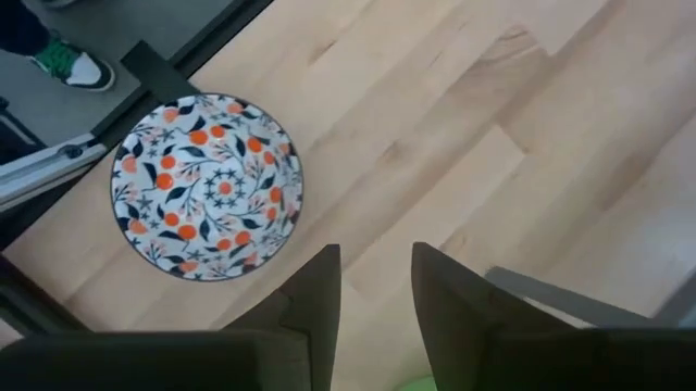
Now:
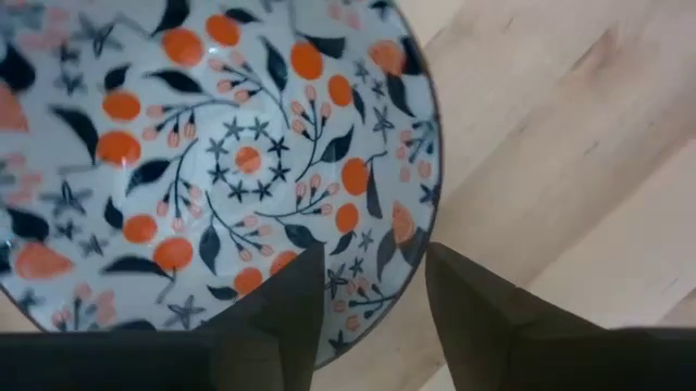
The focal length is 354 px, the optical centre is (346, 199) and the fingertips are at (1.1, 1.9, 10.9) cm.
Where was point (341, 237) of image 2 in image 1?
[269, 222]
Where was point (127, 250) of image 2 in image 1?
[166, 228]
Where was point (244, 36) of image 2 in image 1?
[226, 134]
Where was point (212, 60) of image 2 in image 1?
[211, 142]
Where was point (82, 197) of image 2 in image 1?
[149, 202]
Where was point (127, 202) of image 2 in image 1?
[166, 206]
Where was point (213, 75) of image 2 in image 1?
[210, 149]
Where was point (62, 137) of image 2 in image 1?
[144, 175]
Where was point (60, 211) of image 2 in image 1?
[142, 207]
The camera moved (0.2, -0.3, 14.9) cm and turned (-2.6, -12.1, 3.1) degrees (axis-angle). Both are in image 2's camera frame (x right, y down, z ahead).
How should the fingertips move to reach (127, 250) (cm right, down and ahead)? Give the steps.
Match in image 1: (166, 228)
Lens distortion: small
With the camera's turn undone = (166, 228) rotated by (2.6, 12.1, -3.1) degrees = (254, 217)
Parallax in x = 254 - 127 = 127 px
Pixels from centre = 254 - 346 = -92 px
Depth = (focal length * move right - pixels from centre * move ahead) / parallax = (354 * 0.2 - (-92) * 14.9) / 127 = (70.8 - (-1370.8)) / 127 = 1441.6 / 127 = 11.4 cm
Right of the camera = (x - centre x) * depth / focal length = (127 - 346) * 11.4 / 354 = -7.1 cm
Down from the camera = (y - centre y) * depth / focal length = (250 - 199) * 11.4 / 354 = 1.6 cm
From the fingertips = (right, down, depth) - fingertips = (-7.1, 1.6, 11.4) - (1.1, 1.9, 10.9) = (-8.2, -0.3, 0.5) cm
Between the fingers? no
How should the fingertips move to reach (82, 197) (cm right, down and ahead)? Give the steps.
Match in image 1: (149, 202)
Lens distortion: small
With the camera's turn undone = (149, 202) rotated by (2.6, 12.1, -3.1) degrees = (238, 194)
Parallax in x = 238 - 82 = 156 px
Pixels from centre = 238 - 346 = -108 px
Depth = (focal length * move right - pixels from centre * move ahead) / parallax = (354 * 0.2 - (-108) * 14.9) / 156 = (70.8 - (-1609.2)) / 156 = 1680 / 156 = 10.8 cm
Right of the camera: about -8.2 cm
Down from the camera: about -0.1 cm
From the fingertips = (right, down, depth) - fingertips = (-8.2, -0.1, 10.8) - (1.1, 1.9, 10.9) = (-9.3, -2.0, -0.1) cm
Between the fingers? no
